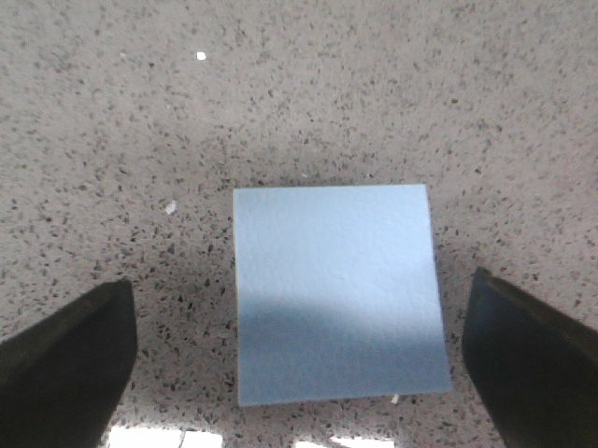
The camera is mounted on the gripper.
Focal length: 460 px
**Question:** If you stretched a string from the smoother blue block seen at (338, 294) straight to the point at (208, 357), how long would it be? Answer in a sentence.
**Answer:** The smoother blue block seen at (338, 294) and the point at (208, 357) are 77mm apart.

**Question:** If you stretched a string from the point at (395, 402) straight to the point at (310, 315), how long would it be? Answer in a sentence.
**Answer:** The point at (395, 402) and the point at (310, 315) are 80mm apart.

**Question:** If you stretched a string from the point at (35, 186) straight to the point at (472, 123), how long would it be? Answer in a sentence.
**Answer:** The point at (35, 186) and the point at (472, 123) are 195mm apart.

